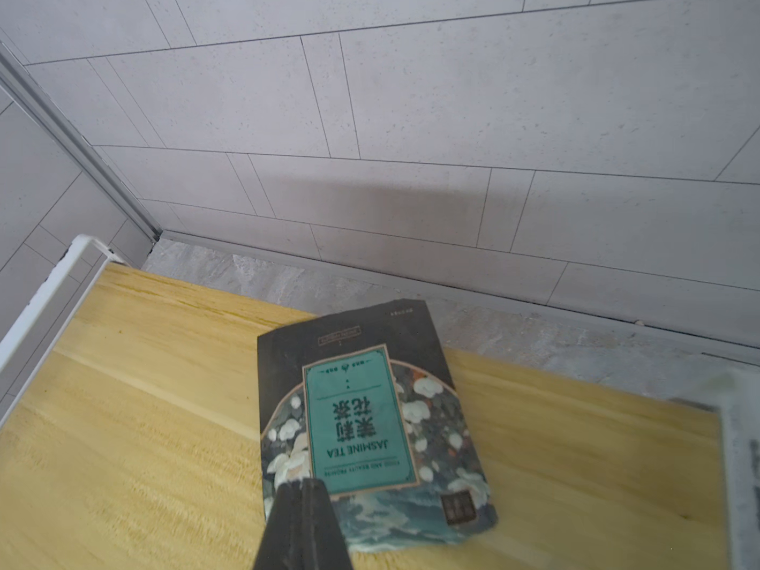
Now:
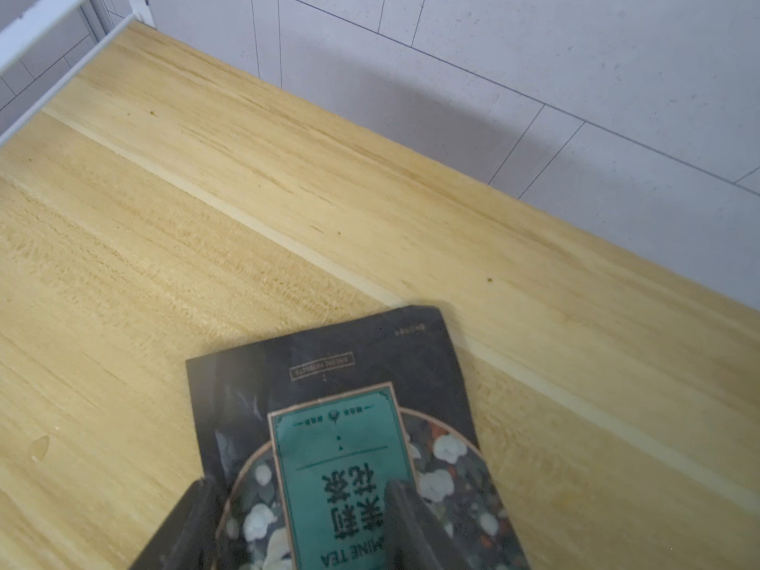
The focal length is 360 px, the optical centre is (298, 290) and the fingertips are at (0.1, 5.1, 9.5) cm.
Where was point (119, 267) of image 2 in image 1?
[99, 463]
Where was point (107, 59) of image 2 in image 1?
[92, 298]
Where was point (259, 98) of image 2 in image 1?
[190, 299]
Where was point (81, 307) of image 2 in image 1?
[75, 502]
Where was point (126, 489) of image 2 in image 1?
out of view
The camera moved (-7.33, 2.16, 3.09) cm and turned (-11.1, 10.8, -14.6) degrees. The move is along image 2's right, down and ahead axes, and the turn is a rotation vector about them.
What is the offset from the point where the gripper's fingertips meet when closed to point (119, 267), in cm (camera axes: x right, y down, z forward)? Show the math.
In image 1: (99, 463)
Lens distortion: small
Corrected for the turn = (99, 463) rotated by (11.1, -10.8, 14.6) degrees = (-18, 335)
Shift in x = -18 - 119 = -137 px
Pixels from centre = -18 - 298 = -316 px
Depth = (focal length * move right - pixels from centre * move ahead) / shift = (360 * (-7.33) - (-316) * 3.09) / (-137) = (-2638.8 - (-976.44)) / (-137) = -1662.36 / (-137) = 12.1 cm
Right of the camera = (x - centre x) * depth / focal length = (119 - 298) * 12.1 / 360 = -6.0 cm
Down from the camera = (y - centre y) * depth / focal length = (267 - 290) * 12.1 / 360 = -0.8 cm
Offset = (right, down, depth) - fingertips = (-6.0, -0.8, 12.1) - (0.1, 5.1, 9.5) = (-6.1, -5.9, 2.6) cm
Between the fingers? no
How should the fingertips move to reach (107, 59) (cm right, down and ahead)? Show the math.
In image 1: (92, 298)
Lens distortion: small
Corrected for the turn = (92, 298) rotated by (11.1, -10.8, 14.6) degrees = (-3, 152)
Shift in x = -3 - 107 = -110 px
Pixels from centre = -3 - 298 = -301 px
Depth = (focal length * move right - pixels from centre * move ahead) / shift = (360 * (-7.33) - (-301) * 3.09) / (-110) = (-2638.8 - (-930.09)) / (-110) = -1708.71 / (-110) = 15.5 cm
Right of the camera: about -8.2 cm
Down from the camera: about -9.3 cm
Offset = (right, down, depth) - fingertips = (-8.2, -9.3, 15.5) - (0.1, 5.1, 9.5) = (-8.3, -14.4, 6.0) cm
Between the fingers? no
